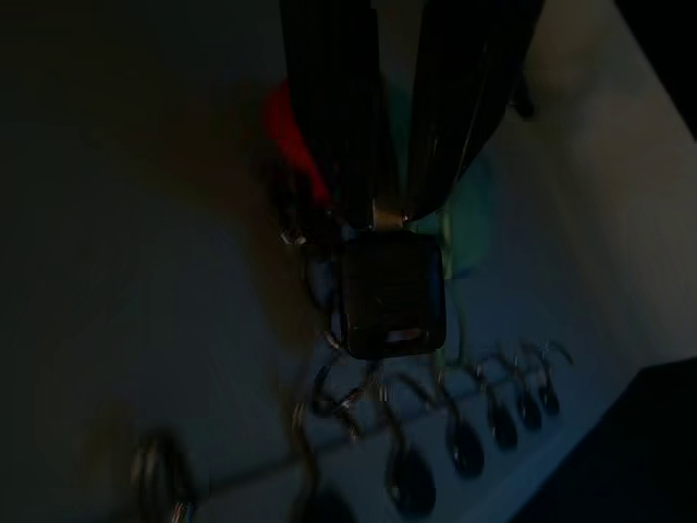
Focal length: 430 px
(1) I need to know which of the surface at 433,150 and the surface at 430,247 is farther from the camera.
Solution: The surface at 430,247
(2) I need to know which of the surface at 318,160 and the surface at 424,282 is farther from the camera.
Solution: The surface at 424,282
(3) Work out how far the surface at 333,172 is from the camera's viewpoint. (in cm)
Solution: Around 8.4 cm
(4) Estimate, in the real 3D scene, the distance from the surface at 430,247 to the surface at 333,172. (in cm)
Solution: Around 3.7 cm
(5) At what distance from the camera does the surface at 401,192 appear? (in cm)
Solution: Around 10.0 cm
